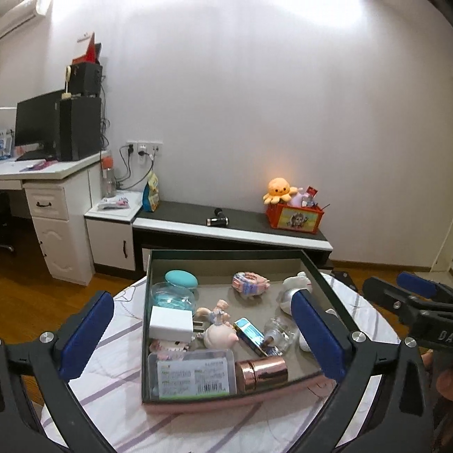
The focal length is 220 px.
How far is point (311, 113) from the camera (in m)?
1.077
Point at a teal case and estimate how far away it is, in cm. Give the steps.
Position in the image: (180, 279)
Edges: (165, 274), (197, 282)
Size in the image = sqrt((197 - 165)^2 + (282 - 274)^2) = 33 px
True size: about 5.1 cm
Depth = focal length * true size / size in the image = 220 * 5.1 / 33 = 34.0 cm
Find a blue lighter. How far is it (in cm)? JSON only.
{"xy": [253, 335], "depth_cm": 24.8}
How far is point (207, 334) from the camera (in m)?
0.231
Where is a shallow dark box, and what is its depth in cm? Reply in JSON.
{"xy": [227, 253], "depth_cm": 34.8}
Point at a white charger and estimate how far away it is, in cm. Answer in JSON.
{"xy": [171, 324], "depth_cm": 21.8}
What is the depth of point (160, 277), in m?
0.340
